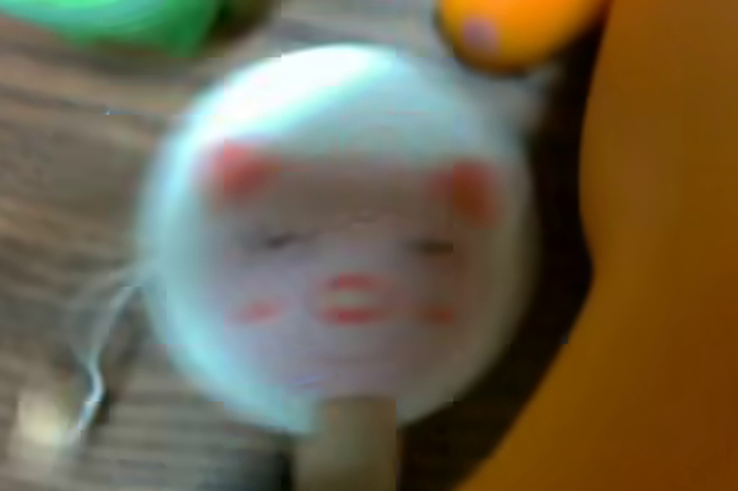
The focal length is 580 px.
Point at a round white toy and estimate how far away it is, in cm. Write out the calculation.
Location: (335, 217)
Opposite edges: (321, 46), (351, 396)
Apparent span = √((351 − 321)² + (396 − 46)²) = 351 px
Physical span ≈ 5.0 cm
Depth = focal length × physical span ÷ apparent span = 580 × 5.0 ÷ 351 = 8.3 cm
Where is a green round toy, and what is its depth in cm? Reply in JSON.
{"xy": [165, 25], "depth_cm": 7.3}
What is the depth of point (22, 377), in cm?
9.7
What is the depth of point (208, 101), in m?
0.085
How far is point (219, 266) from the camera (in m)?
0.081
